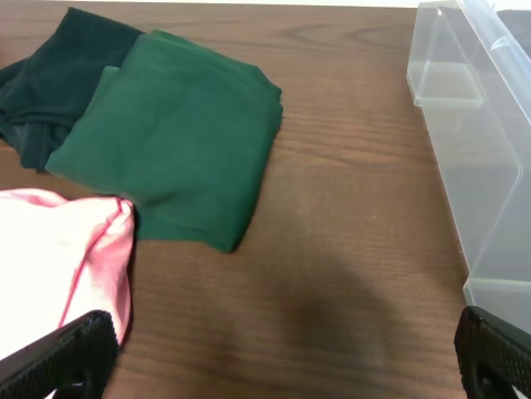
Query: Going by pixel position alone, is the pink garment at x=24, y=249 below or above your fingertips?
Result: above
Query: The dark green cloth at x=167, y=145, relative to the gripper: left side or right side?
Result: left
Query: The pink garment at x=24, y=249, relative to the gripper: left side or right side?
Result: left
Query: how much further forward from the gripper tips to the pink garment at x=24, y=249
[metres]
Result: roughly 0.097 metres
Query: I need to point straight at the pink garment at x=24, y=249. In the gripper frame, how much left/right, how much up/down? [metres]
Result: left by 0.142 metres, down by 0.041 metres
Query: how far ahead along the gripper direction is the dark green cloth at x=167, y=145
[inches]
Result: roughly 6.2 inches
